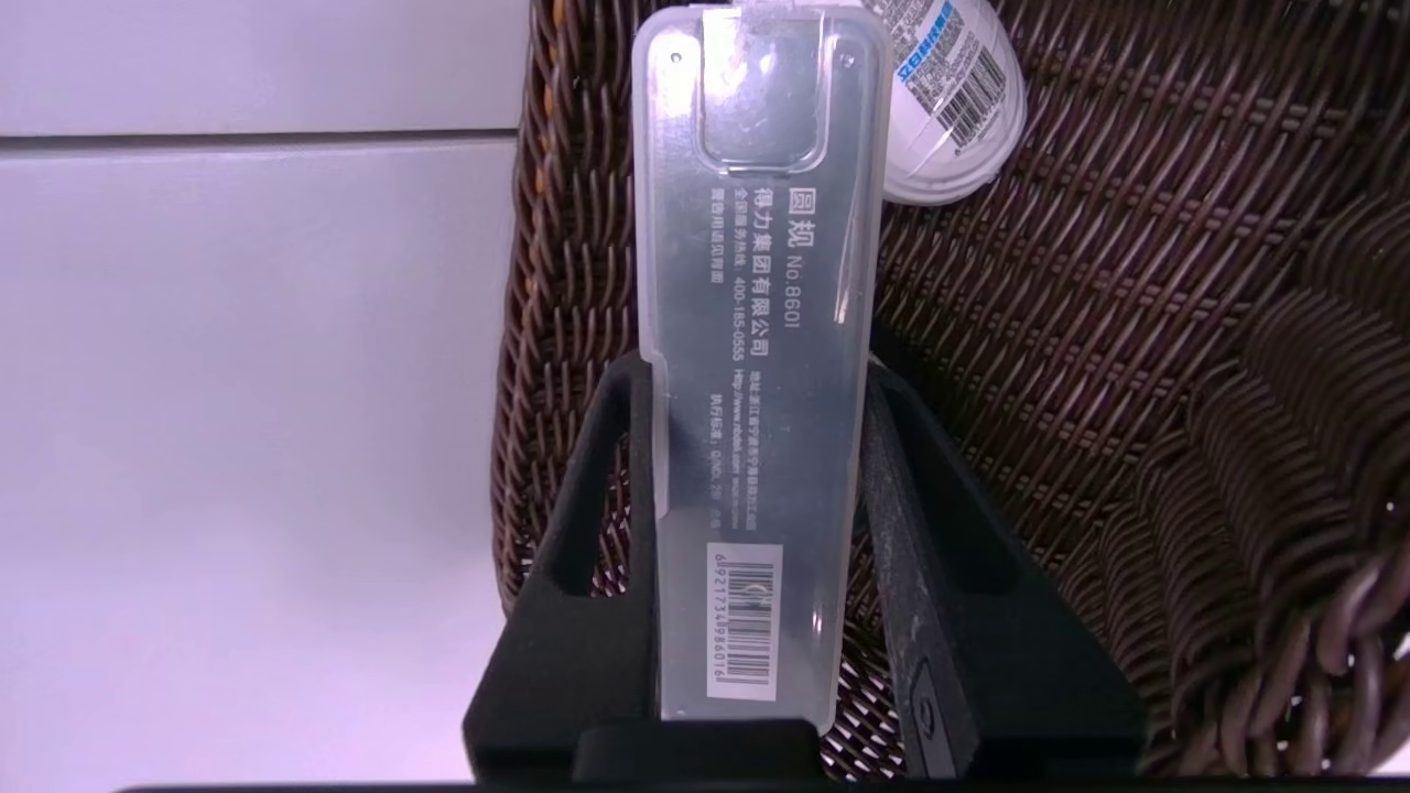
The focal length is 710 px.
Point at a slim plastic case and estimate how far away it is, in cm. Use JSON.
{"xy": [761, 78], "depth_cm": 11.7}
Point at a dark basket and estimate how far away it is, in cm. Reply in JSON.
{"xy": [1142, 310], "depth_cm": 17.9}
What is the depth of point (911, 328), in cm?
22.5
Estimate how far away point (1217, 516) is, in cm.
14.1
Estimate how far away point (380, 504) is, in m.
0.23
